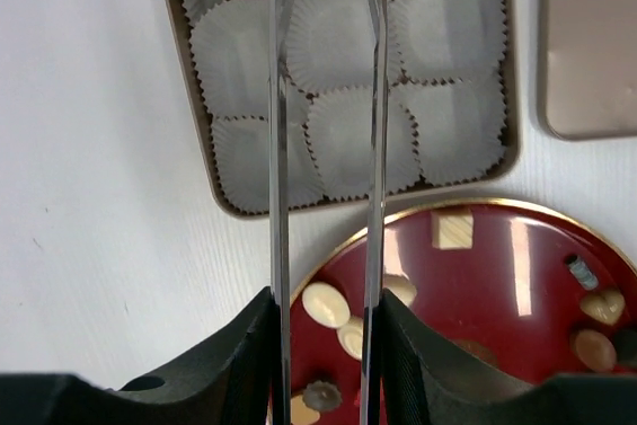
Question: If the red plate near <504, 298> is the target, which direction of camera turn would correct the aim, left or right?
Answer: right

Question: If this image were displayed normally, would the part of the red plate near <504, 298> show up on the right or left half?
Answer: right

